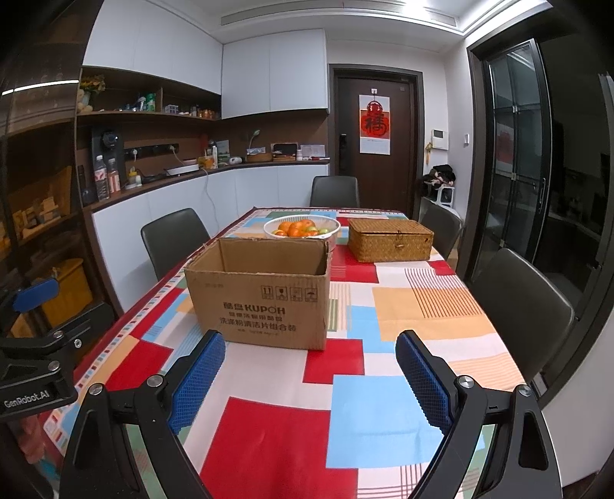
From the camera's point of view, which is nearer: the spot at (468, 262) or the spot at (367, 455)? The spot at (367, 455), by the look of it.
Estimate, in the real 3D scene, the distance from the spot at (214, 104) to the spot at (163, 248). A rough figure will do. Approximately 6 ft.
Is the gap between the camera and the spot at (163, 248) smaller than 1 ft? No
